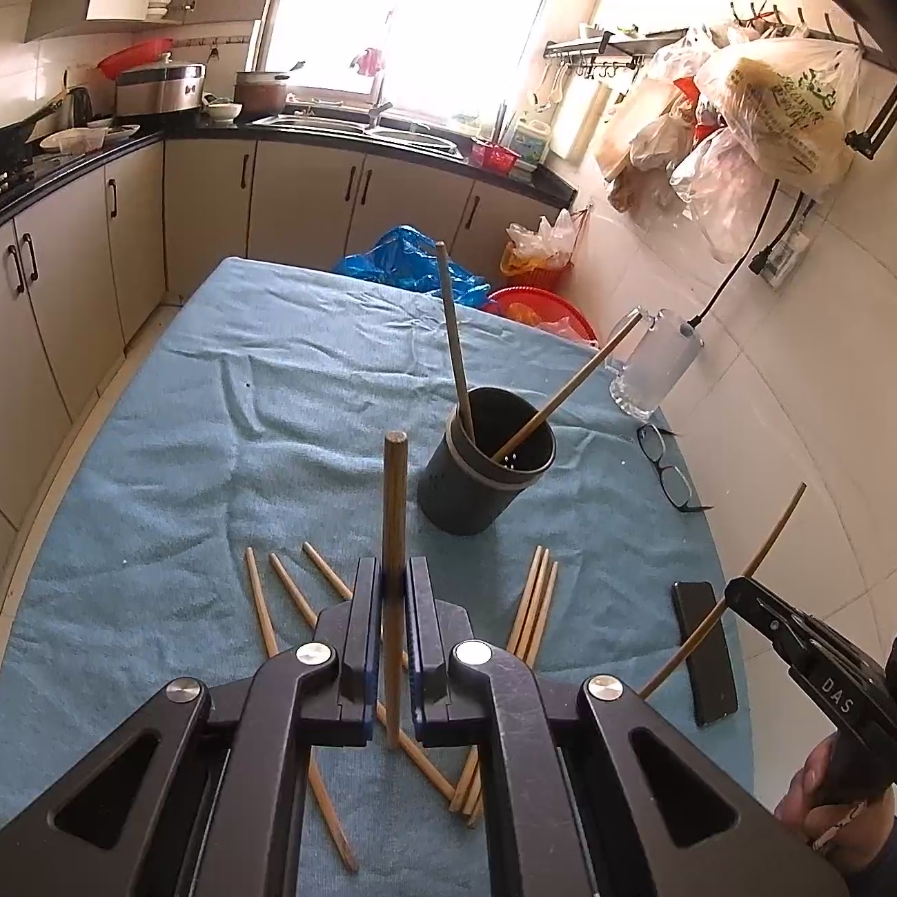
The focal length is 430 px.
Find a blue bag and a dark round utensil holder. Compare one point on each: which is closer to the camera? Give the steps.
Blue bag: pixel (402, 259), depth ≈ 88.3 cm
Dark round utensil holder: pixel (464, 490), depth ≈ 30.7 cm
Depths: 30.7 < 88.3
Closer: dark round utensil holder
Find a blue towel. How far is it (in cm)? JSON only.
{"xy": [245, 434], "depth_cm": 36.1}
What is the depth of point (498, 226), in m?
1.283
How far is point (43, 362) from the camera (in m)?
0.814
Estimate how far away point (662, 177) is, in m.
0.660
